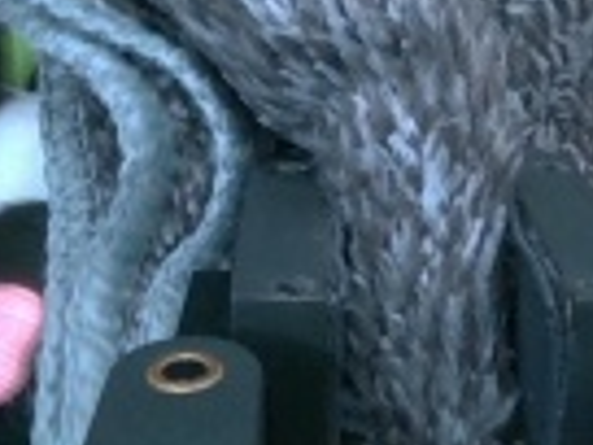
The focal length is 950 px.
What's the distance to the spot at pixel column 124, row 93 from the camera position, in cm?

Maybe 9.3 centimetres.

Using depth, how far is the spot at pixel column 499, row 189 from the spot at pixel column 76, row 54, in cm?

Approximately 4.3 centimetres.

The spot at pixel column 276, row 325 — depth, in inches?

3.0 inches or so.

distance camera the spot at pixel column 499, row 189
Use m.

It's roughly 0.088 metres from the lens.

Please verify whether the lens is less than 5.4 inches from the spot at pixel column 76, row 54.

Yes

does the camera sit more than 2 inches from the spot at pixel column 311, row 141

Yes

